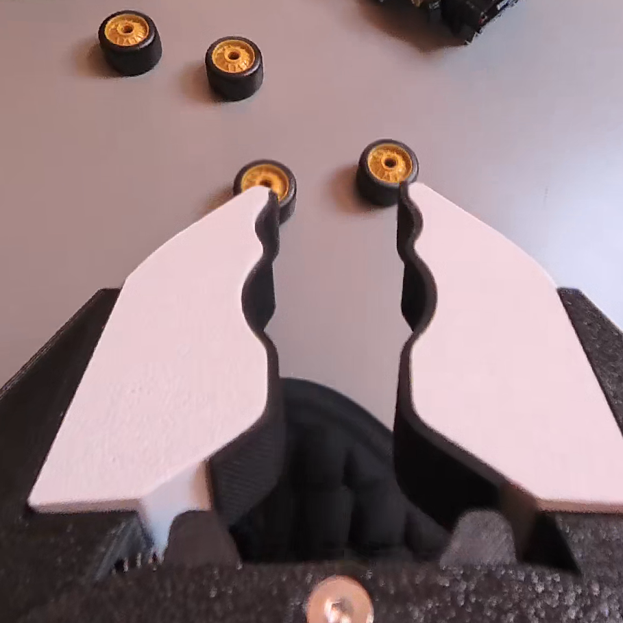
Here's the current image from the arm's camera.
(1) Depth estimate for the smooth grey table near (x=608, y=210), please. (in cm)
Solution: roughly 22.3 centimetres
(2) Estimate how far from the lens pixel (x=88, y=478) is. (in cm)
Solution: roughly 7.0 centimetres
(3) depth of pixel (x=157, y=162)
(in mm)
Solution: roughly 218 millimetres
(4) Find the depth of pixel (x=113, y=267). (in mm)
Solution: roughly 206 millimetres
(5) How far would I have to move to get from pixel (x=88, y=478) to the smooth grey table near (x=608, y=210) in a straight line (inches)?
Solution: roughly 8.8 inches
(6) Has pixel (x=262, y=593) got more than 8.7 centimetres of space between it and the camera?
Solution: no
